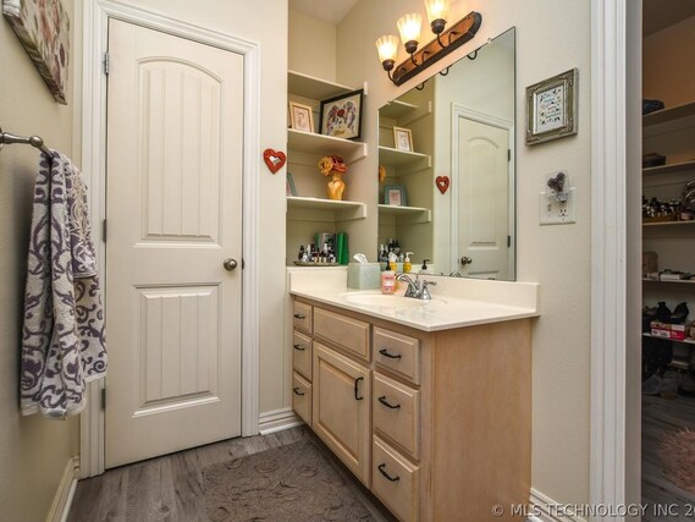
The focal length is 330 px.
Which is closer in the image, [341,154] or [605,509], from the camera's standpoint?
[605,509]

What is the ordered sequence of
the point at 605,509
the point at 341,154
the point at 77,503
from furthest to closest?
the point at 341,154
the point at 77,503
the point at 605,509

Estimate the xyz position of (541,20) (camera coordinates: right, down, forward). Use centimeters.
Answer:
(74, -92, 131)

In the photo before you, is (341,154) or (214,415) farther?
(341,154)

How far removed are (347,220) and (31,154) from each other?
5.76ft

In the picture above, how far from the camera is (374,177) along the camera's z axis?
7.32ft

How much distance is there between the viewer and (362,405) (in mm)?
1349

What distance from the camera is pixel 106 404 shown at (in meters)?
1.54

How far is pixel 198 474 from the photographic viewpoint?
1545mm

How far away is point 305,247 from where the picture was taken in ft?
7.76

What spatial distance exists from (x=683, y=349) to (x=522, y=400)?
2438mm

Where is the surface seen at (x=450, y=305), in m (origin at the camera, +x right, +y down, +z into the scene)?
(0.45, 0.19, 1.48)

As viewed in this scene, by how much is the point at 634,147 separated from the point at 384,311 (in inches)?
39.0

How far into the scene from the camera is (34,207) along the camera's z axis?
0.87m

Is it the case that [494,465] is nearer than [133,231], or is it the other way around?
[494,465]

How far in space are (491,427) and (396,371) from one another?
397mm

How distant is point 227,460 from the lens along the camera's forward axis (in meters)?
1.66

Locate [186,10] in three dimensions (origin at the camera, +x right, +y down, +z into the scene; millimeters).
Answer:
(-845, -1308, 1704)

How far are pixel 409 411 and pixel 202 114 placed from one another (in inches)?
68.2

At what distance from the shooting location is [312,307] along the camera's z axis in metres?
1.77

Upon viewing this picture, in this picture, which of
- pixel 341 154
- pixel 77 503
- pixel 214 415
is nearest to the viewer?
pixel 77 503

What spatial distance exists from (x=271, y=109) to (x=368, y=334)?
4.73ft

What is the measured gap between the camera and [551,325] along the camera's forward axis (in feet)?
4.20
